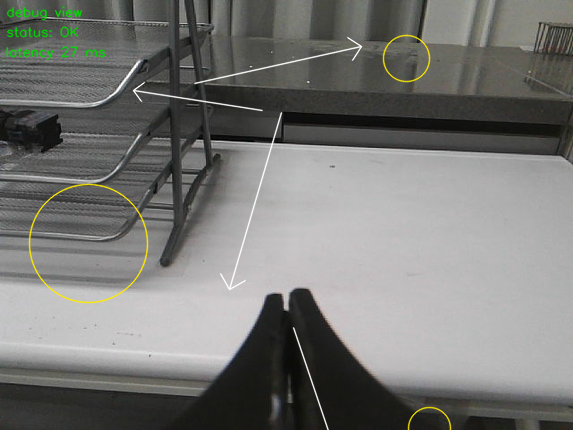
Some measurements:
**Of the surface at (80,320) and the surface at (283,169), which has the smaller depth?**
The surface at (80,320)

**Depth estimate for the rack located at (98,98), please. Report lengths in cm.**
35.9 cm

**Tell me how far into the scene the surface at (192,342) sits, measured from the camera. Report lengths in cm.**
34.3 cm

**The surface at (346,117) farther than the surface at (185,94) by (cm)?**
22.5 cm

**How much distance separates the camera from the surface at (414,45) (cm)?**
113.9 cm

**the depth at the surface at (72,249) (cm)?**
45.1 cm

